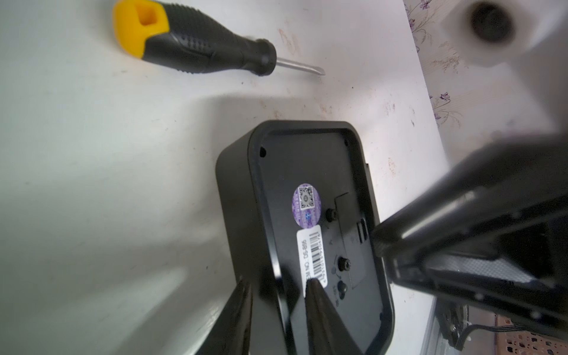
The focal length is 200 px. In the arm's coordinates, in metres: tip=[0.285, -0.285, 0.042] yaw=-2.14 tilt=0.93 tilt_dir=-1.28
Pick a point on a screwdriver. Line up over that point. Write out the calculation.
Screwdriver: pixel (196, 43)
Going straight down, the gripper lands at: (280, 287)
Error right in the image ≈ -0.043 m
Error up in the image ≈ 0.107 m
Image right, in the arm's axes = (cos(yaw), sin(yaw)) = (cos(-2.14), sin(-2.14)) = (-0.539, -0.842)
Image up, in the arm's axes = (-sin(yaw), cos(yaw)) = (0.842, -0.539)
Move = error right * image right + error up * image up = -0.043 * (-0.539, -0.842) + 0.107 * (0.842, -0.539) = (0.113, -0.021) m
New position = tip + move = (0.285, -0.285) + (0.113, -0.021) = (0.398, -0.306) m
Length of the move = sqrt(0.113^2 + (-0.021)^2) = 0.115 m
Already lined up (within 0.02 m)? 0.115 >= 0.02, so no
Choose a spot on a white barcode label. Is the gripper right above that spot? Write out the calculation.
White barcode label: pixel (313, 256)
Going straight down, the gripper lands at: (280, 287)
Error right in the image ≈ 0.019 m
Error up in the image ≈ 0.011 m
Image right, in the arm's axes = (cos(yaw), sin(yaw)) = (cos(-2.14), sin(-2.14)) = (-0.539, -0.842)
Image up, in the arm's axes = (-sin(yaw), cos(yaw)) = (0.842, -0.539)
Move = error right * image right + error up * image up = 0.019 * (-0.539, -0.842) + 0.011 * (0.842, -0.539) = (-0.001, -0.022) m
New position = tip + move = (0.285, -0.285) + (-0.001, -0.022) = (0.284, -0.307) m
Length of the move = sqrt((-0.001)^2 + (-0.022)^2) = 0.022 m
Lined up (within 0.02 m)? 0.022 >= 0.02, so no
